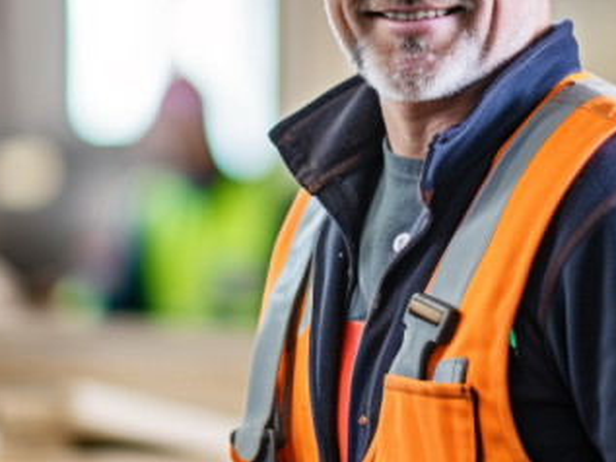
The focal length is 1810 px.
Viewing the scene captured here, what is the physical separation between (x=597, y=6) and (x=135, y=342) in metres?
17.4

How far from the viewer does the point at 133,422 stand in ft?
13.7

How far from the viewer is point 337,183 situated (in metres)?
2.10

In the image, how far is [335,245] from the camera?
214 cm

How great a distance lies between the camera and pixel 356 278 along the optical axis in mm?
2063

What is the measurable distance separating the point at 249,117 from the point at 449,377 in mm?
14405

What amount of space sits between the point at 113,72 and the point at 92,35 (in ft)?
1.37

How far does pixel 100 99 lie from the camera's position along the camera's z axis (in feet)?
47.1

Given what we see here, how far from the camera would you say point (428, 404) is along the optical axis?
177cm

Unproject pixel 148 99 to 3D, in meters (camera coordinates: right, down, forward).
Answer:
(-1.31, -1.08, 14.89)

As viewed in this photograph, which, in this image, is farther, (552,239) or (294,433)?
(294,433)

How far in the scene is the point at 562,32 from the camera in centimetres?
202

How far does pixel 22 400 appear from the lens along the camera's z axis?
4.26 m

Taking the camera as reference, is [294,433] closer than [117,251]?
Yes

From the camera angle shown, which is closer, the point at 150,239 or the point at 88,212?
the point at 150,239

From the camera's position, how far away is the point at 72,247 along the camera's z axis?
10787 millimetres

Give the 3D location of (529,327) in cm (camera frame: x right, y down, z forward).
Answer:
(22, 9, 177)

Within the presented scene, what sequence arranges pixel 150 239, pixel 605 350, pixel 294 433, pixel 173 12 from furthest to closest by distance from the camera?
pixel 173 12
pixel 150 239
pixel 294 433
pixel 605 350

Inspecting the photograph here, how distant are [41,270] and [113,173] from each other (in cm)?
99

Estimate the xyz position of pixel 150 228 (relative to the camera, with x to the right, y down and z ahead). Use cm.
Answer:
(-65, -1, 752)

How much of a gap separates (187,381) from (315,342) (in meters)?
2.90

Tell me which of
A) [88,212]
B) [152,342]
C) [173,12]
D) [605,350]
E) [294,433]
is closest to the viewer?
[605,350]

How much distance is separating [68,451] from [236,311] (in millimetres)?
3073
